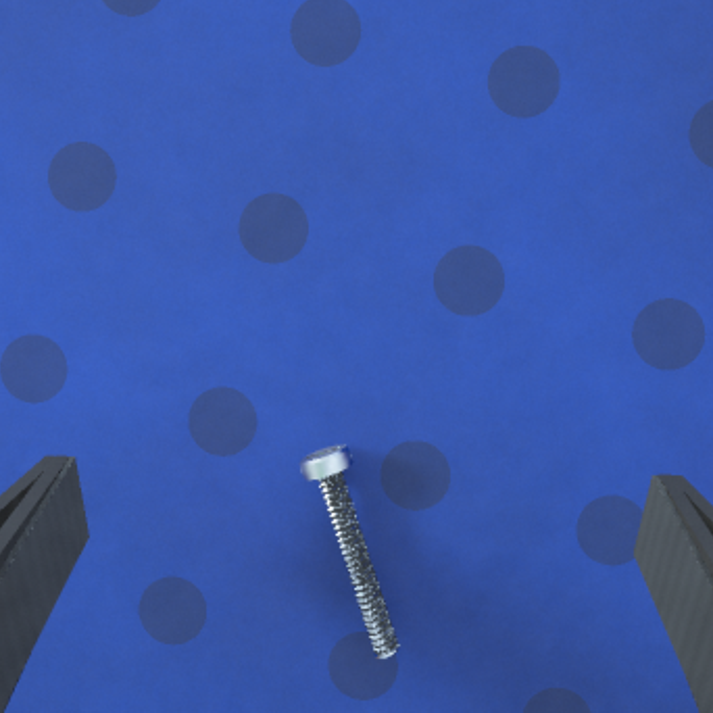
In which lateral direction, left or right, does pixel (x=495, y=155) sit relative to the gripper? Right.
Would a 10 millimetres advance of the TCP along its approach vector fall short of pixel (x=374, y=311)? Yes.
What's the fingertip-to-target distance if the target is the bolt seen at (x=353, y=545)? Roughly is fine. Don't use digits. Twelve millimetres.
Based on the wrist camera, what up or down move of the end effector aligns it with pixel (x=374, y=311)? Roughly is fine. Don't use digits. Seventeen millimetres up.
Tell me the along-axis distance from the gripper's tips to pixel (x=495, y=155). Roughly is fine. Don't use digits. Thirty-three millimetres.
